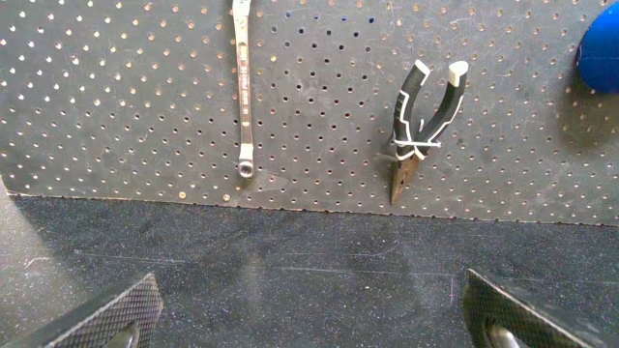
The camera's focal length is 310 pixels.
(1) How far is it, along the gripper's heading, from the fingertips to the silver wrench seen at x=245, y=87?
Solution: About 235 millimeters
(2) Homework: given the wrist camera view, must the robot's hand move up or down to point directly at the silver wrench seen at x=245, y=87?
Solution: Up
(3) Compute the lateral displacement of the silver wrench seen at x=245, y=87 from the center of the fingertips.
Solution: 63 millimeters left
